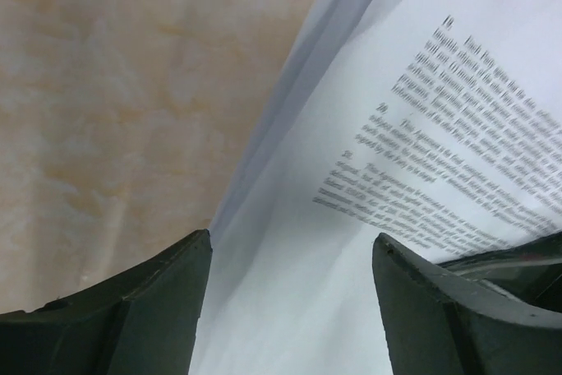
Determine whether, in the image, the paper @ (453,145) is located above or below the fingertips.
above
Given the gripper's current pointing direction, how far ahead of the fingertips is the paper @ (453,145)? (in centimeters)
3.4 centimeters
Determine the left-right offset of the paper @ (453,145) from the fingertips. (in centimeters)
right 7.1 centimeters
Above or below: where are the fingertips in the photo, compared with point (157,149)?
below
